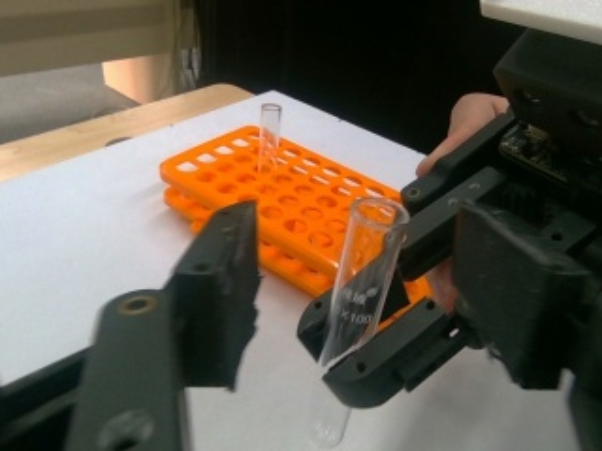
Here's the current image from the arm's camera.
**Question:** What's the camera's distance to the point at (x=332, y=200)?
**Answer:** 13 inches

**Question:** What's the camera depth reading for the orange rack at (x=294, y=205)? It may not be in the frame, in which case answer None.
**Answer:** 13 inches

